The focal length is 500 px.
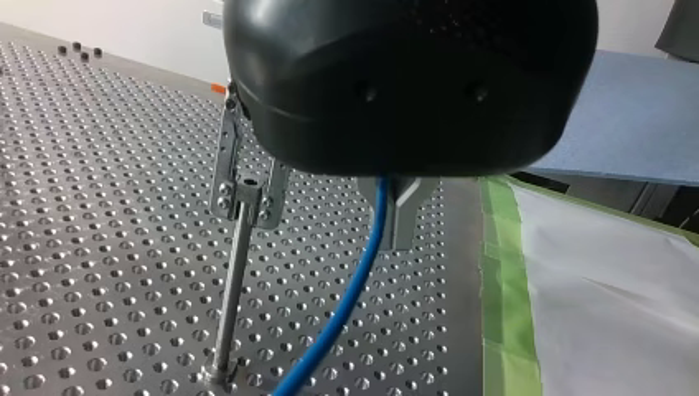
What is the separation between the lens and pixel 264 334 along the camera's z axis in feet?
1.023

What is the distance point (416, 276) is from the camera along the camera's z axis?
40.8cm

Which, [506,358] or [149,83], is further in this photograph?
[149,83]

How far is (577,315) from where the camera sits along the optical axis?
16.81 inches

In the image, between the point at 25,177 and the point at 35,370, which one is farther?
the point at 25,177

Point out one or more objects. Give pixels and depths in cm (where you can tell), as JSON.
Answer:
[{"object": "clip", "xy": [246, 192], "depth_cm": 22.2}, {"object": "blue cable", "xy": [363, 273]}]

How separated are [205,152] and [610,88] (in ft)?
2.294

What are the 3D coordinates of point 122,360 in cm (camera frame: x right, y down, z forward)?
(-12.8, 8.1, 27.7)

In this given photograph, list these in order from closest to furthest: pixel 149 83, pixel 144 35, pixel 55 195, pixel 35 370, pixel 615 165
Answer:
1. pixel 35 370
2. pixel 55 195
3. pixel 149 83
4. pixel 615 165
5. pixel 144 35

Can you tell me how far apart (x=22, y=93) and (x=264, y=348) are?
0.416 meters

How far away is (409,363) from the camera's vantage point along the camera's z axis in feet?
1.071

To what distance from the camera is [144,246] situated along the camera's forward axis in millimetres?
355

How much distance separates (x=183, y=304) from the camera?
1.052 feet

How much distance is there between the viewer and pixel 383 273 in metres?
0.399

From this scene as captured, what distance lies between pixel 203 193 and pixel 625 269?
0.434 meters

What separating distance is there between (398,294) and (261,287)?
0.337 ft

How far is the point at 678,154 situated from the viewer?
692 mm

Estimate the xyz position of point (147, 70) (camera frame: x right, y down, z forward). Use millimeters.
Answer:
(-275, -190, 666)
